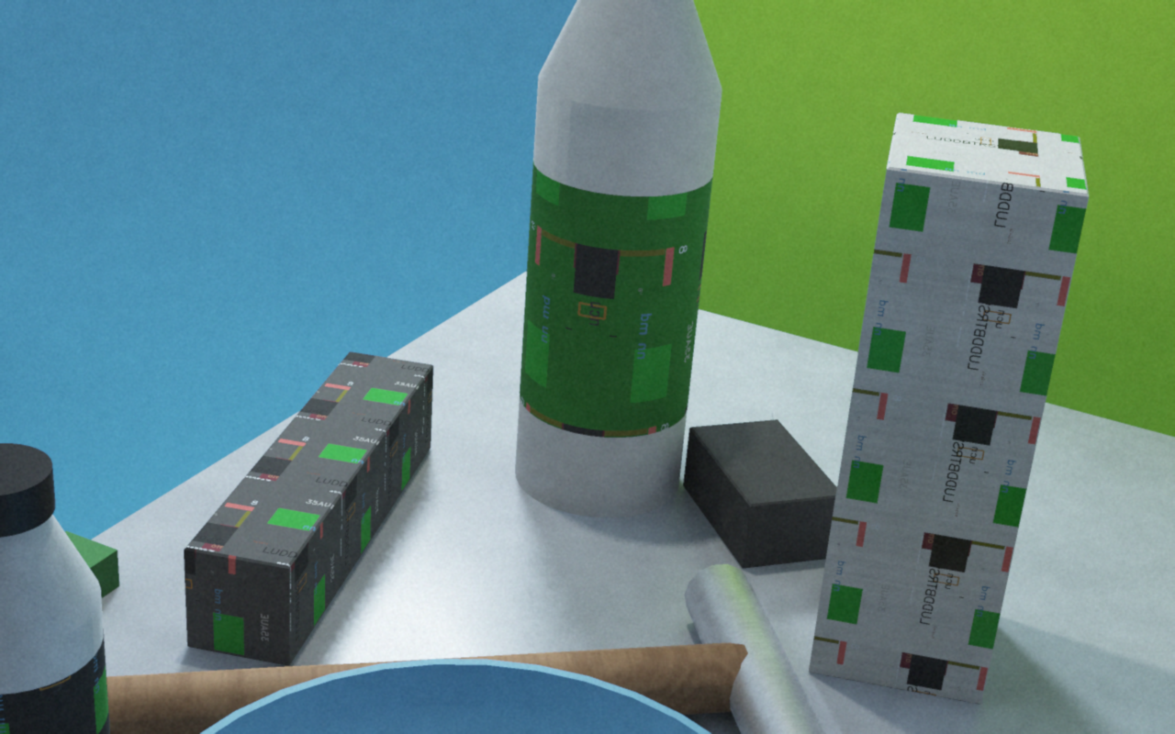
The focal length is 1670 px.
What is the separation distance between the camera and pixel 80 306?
234.8cm

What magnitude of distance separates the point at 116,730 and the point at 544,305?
25.2 centimetres

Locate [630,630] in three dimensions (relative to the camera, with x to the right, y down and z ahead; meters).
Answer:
(0.017, 0.104, 0.659)

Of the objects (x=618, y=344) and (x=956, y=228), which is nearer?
(x=956, y=228)

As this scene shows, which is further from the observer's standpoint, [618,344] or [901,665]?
[618,344]

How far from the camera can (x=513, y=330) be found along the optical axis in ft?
2.981

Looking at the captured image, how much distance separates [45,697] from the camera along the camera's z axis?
1.537 ft

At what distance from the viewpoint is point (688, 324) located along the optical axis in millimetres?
716

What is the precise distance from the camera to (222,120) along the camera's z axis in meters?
3.147

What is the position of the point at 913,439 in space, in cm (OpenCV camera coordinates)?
(11.6, 2.6, 59.2)

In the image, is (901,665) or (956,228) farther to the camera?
(901,665)

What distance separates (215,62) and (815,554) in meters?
2.998

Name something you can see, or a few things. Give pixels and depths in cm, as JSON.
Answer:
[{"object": "box", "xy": [760, 492], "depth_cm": 70.2}]

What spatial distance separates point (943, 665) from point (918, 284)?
0.153 metres

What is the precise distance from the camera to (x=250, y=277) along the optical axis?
8.151 ft

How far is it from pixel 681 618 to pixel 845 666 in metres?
0.070

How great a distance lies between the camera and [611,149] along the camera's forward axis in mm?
664

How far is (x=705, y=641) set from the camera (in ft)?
2.075
